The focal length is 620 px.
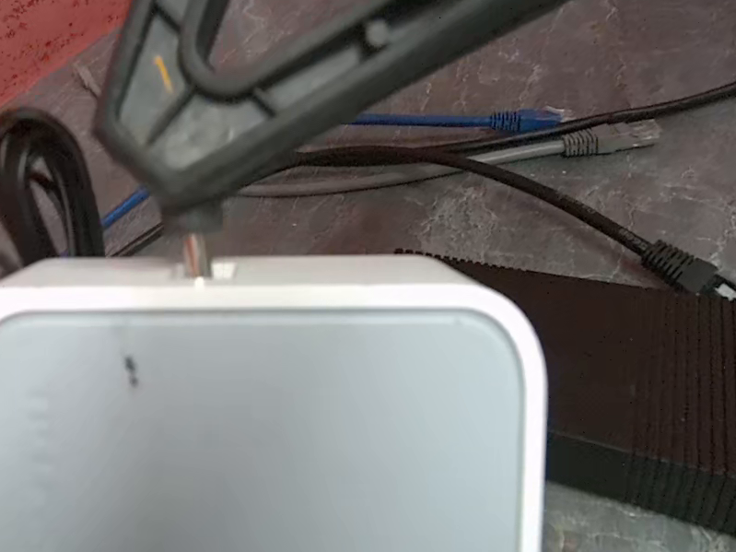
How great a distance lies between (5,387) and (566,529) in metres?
0.19

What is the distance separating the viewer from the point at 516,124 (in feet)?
1.17

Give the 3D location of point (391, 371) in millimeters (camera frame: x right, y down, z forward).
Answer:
(2, 10, 76)

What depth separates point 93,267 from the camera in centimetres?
8.1

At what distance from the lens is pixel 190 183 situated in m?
0.07

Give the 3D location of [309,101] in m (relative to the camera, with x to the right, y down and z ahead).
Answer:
(-0.007, -0.019, 0.073)

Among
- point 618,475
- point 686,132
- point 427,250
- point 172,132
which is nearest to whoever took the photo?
point 172,132

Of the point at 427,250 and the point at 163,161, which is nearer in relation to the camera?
the point at 163,161

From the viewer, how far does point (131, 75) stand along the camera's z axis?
0.228 ft

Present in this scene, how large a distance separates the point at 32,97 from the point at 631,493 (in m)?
0.53

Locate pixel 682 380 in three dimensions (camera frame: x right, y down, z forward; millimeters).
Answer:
(92, 28, 216)

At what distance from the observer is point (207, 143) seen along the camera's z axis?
0.07 metres

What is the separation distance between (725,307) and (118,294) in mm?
218

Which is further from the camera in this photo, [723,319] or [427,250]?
[427,250]

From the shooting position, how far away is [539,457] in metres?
0.08

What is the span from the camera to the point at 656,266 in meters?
0.27

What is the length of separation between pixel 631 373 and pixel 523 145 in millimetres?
157

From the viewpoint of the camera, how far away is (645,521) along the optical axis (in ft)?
0.71

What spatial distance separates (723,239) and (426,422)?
257 mm

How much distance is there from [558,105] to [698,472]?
0.762 ft

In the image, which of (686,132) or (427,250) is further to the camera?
(686,132)

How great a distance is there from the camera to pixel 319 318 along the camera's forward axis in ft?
0.24

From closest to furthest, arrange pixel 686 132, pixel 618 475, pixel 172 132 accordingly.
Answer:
pixel 172 132 → pixel 618 475 → pixel 686 132
